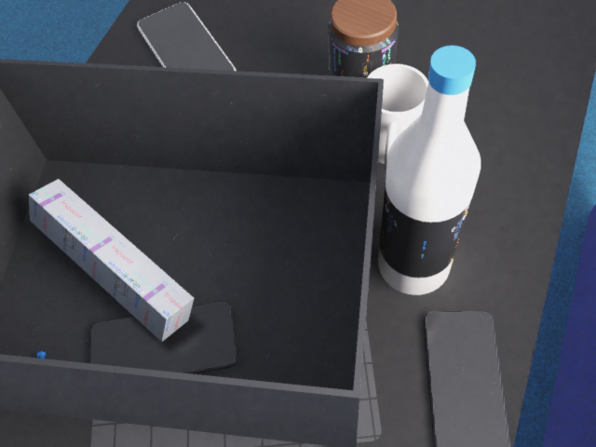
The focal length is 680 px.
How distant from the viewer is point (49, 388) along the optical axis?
1.867 ft

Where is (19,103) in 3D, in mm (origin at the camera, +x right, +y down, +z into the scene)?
(-298, -128, 724)

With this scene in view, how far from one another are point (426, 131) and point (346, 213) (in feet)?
0.824

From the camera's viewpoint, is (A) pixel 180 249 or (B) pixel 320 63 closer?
(A) pixel 180 249

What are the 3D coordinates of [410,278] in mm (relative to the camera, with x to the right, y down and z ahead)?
(111, 55, 672)

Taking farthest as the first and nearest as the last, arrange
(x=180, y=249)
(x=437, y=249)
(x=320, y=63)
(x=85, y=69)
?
1. (x=320, y=63)
2. (x=180, y=249)
3. (x=85, y=69)
4. (x=437, y=249)

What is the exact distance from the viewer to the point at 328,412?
1.721 ft

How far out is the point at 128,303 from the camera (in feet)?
2.196

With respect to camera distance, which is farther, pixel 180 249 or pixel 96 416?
pixel 180 249

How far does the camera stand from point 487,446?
614 millimetres

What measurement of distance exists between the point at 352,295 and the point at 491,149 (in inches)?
9.77

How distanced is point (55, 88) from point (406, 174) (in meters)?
0.382

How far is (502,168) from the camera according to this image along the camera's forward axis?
774 millimetres

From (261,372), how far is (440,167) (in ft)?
0.917

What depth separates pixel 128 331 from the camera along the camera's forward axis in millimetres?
688

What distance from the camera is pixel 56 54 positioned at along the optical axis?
6.920 ft

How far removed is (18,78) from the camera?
2.254ft

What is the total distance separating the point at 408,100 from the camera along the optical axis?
2.559 ft

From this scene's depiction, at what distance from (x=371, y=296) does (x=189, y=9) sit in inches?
19.00

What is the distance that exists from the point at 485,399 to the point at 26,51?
6.363ft

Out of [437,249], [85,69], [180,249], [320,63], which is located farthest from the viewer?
[320,63]

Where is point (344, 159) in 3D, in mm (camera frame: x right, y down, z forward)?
(50, -70, 740)

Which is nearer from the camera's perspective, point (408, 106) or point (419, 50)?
point (408, 106)
